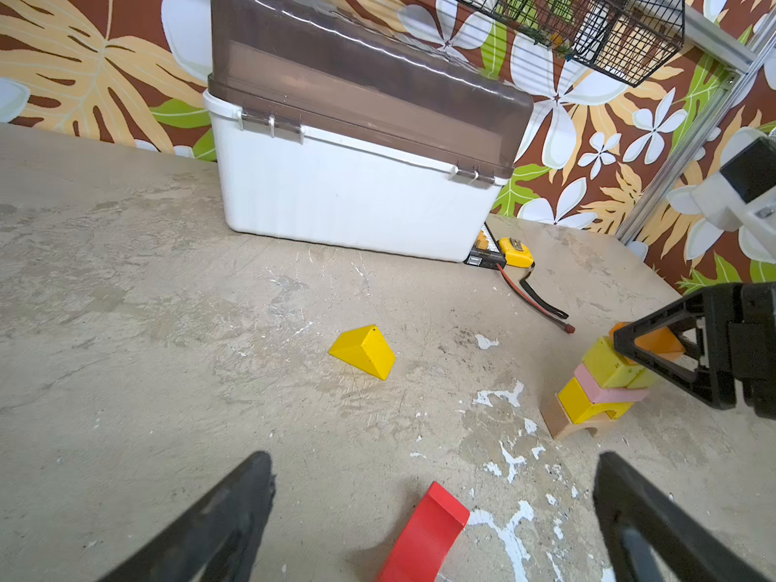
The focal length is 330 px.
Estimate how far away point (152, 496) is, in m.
0.19
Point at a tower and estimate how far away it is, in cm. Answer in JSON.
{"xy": [600, 385], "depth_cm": 27.1}
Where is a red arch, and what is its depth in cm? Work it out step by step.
Position in the image: (426, 534)
Endpoints: (403, 530), (447, 556)
Size in pixels = sqrt((447 - 403)**2 + (556 - 530)**2) = 51 px
Physical size ~ 3.1 cm
Distance from the camera = focal length * physical size / size in pixels = 330 * 3.1 / 51 = 20.1 cm
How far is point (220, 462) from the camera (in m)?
0.21
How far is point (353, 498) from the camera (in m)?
0.22
